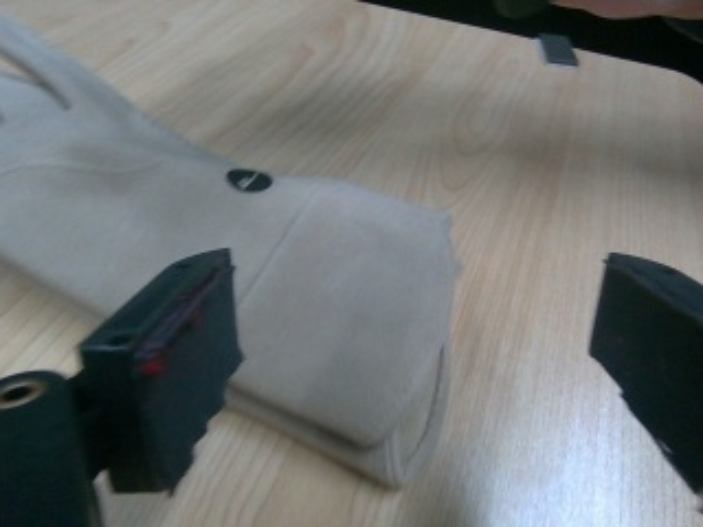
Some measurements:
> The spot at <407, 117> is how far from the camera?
25.8 centimeters
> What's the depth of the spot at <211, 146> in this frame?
23.3 centimeters
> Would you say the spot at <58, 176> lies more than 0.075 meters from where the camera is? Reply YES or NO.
YES
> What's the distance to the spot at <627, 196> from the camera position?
21.9 centimeters
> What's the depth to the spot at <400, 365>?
14.4 centimeters
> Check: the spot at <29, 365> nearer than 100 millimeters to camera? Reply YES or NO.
NO
